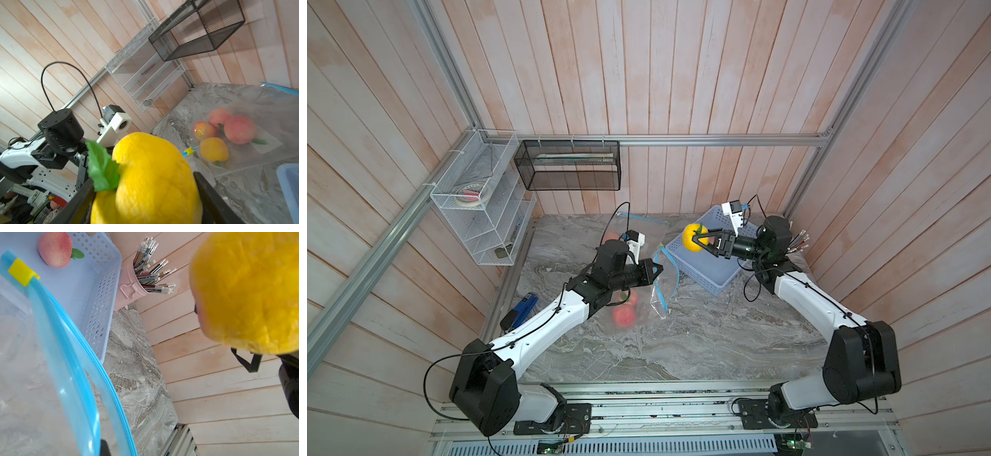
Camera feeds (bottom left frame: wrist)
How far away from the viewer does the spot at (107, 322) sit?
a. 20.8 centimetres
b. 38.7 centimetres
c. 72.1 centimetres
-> b
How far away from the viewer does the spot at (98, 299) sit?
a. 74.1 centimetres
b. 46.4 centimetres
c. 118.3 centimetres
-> b
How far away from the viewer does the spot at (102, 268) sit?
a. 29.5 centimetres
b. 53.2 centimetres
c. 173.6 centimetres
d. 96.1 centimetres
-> b
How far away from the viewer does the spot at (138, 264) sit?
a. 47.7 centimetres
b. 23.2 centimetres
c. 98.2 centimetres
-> a
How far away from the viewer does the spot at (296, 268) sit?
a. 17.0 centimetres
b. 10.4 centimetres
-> b
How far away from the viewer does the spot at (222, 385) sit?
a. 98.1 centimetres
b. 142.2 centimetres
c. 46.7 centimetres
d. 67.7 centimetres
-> d
